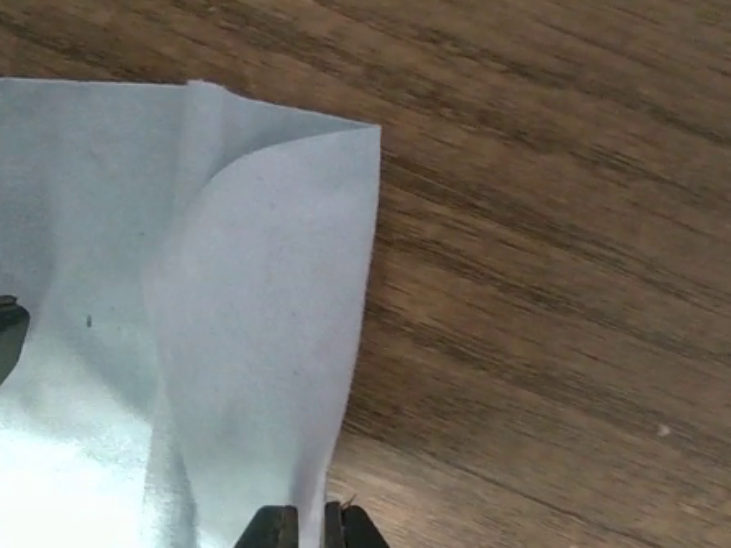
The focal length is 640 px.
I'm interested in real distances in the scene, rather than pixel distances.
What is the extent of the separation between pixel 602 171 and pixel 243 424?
0.074 metres

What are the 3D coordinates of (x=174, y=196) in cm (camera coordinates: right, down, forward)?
(-3.4, -1.4, 11.2)

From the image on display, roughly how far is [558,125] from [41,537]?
5.06 inches

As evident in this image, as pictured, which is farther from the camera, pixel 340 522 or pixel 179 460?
pixel 179 460

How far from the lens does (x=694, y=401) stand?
0.387 feet

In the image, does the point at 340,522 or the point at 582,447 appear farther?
the point at 582,447

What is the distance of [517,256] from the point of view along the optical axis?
114 mm

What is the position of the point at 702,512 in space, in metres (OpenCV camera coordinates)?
(0.062, 0.044, 0.122)

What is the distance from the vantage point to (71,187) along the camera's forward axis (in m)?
0.113

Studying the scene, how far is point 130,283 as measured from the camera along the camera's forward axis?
115 mm

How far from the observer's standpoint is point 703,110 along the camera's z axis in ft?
0.360

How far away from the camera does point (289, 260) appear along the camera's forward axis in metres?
0.106

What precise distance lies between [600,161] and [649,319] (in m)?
0.029

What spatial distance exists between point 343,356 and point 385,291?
0.047 ft

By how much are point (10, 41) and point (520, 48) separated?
0.288 feet

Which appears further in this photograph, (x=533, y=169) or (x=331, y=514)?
(x=533, y=169)

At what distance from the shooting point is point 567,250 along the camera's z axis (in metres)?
0.114

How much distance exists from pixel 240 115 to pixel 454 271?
0.046 m

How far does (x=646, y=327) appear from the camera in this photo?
11.6 centimetres

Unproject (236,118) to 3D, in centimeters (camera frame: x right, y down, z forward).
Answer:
(-2.2, -2.7, 11.0)

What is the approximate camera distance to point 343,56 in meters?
0.109
